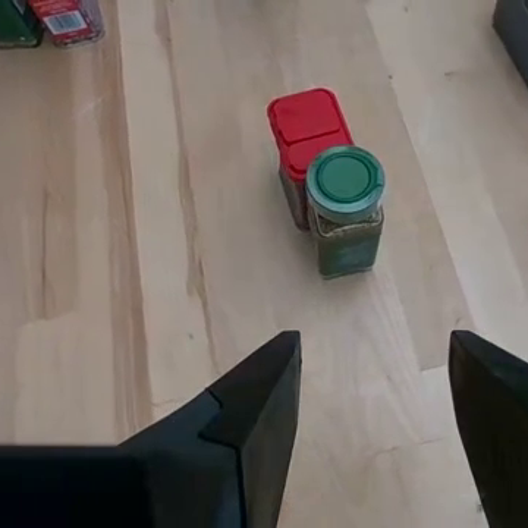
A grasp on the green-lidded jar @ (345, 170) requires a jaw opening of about 4.3 cm.
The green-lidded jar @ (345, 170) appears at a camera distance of 27.0 cm.
